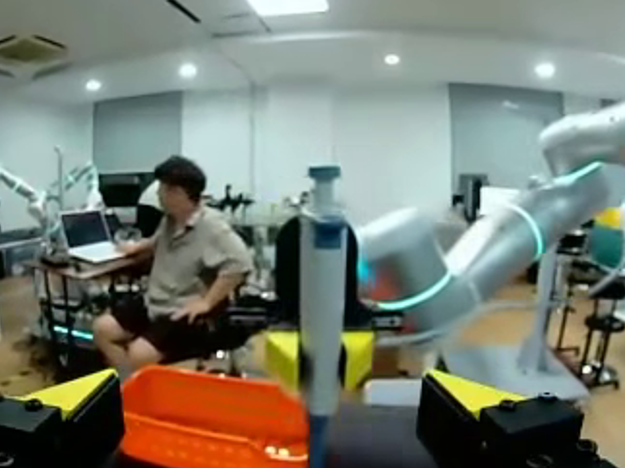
**Question:** How far away from the viewer does the spot at pixel (155,410) sit?
A) 0.30 metres B) 0.60 metres C) 0.15 metres
**Answer:** B

**Question:** Kindly provide the distance between the spot at pixel (244,57) and the spot at pixel (587,238).
A) 2.21 metres B) 6.91 metres C) 3.90 metres D) 1.25 metres
**Answer:** C

**Question:** camera to the spot at pixel (244,57) distance pls
A) 4.03 metres B) 2.72 metres
**Answer:** A

**Question:** How far is the spot at pixel (138,265) from where the picture was taken?
A) 4.62 metres B) 2.12 metres
**Answer:** B

**Question:** Okay, the spot at pixel (492,103) versus the spot at pixel (289,291): which one's closer to the camera?
A) the spot at pixel (492,103) B) the spot at pixel (289,291)
**Answer:** B

**Question:** What's farther from the viewpoint: the spot at pixel (320,55) or the spot at pixel (587,238)?
A) the spot at pixel (587,238) B) the spot at pixel (320,55)
**Answer:** B

